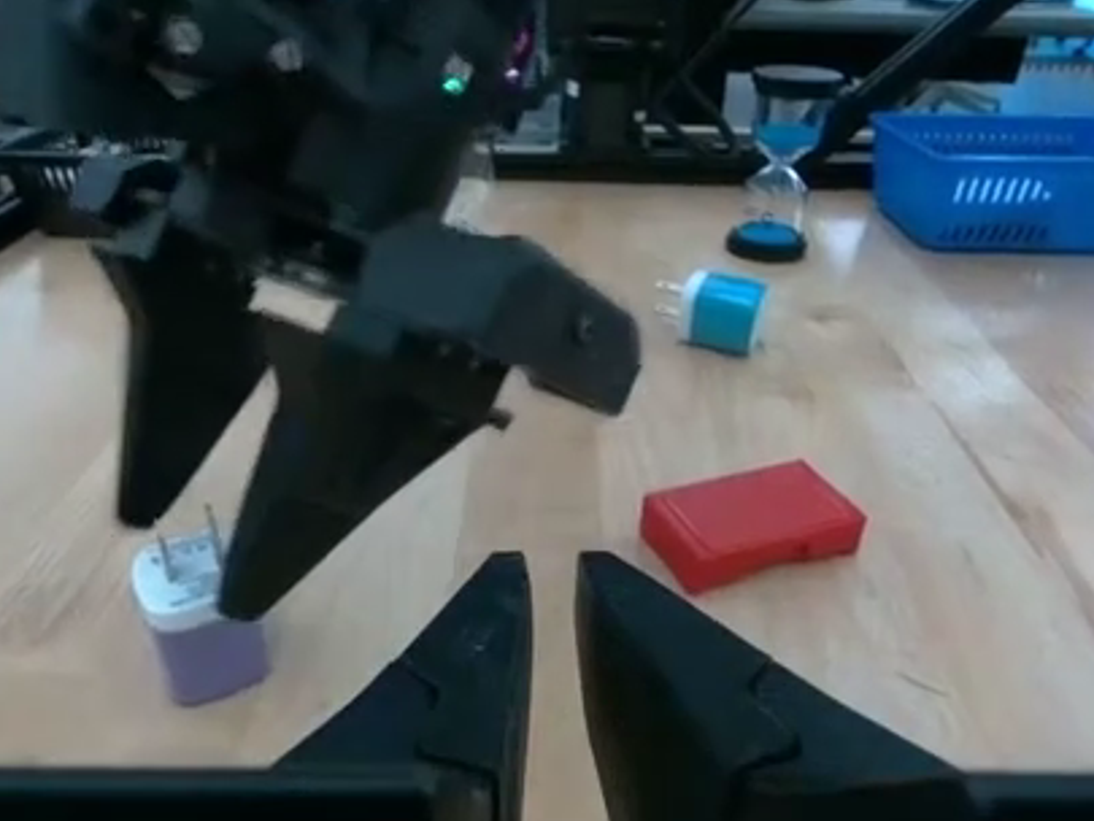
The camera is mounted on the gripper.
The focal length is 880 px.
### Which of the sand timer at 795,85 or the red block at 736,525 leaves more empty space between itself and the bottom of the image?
the sand timer

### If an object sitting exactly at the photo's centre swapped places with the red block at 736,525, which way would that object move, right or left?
right

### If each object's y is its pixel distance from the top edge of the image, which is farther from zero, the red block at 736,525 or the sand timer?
the red block

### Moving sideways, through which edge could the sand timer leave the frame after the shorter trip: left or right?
right

